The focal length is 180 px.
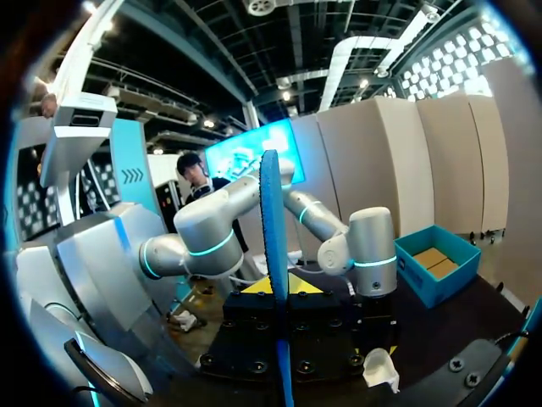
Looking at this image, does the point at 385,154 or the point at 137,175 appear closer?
the point at 385,154

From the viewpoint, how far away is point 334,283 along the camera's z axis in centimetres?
79.5

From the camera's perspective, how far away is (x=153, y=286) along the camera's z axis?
39.4cm

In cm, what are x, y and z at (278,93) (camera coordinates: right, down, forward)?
(-13.8, -348.2, 460.8)

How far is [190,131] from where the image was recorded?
4.443 m

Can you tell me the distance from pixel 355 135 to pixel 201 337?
267.4 centimetres

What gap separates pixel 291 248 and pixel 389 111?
6.582 ft

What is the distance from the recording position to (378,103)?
1346 millimetres

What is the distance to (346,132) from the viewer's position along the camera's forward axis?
65.99 inches

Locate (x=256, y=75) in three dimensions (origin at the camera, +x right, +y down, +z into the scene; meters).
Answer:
(-0.741, -3.702, 3.937)

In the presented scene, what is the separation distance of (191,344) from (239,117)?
576.7 centimetres

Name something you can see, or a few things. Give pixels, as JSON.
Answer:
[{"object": "insole", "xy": [271, 246]}]

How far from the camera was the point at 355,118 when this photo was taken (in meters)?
1.567

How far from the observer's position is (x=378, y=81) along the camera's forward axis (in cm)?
410.7

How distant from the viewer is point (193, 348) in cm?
119.5

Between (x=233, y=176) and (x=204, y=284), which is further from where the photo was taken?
(x=204, y=284)

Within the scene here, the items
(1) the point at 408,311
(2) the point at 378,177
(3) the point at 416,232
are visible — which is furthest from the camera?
(2) the point at 378,177

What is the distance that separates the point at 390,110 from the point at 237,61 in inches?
150.22
